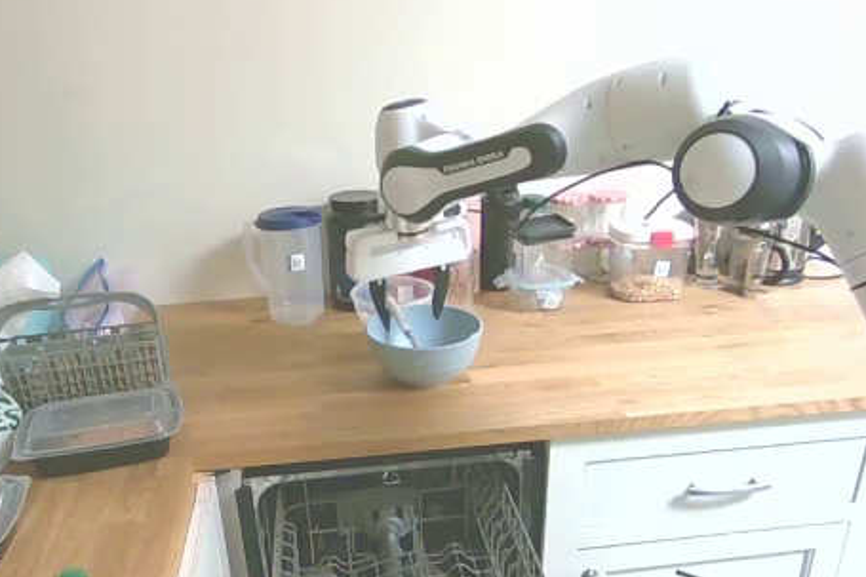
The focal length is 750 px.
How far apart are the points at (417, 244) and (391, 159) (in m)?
0.212
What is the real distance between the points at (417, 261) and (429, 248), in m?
0.027
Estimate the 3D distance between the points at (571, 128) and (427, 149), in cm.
19.8
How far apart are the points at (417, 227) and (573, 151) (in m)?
0.309
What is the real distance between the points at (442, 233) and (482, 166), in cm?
27.5
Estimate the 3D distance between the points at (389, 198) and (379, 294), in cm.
22.8
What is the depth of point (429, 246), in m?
1.158
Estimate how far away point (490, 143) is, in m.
0.873
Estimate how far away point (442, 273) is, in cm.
119.7
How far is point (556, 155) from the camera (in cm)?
84.2
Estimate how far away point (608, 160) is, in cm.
83.8
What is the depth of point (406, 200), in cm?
95.8
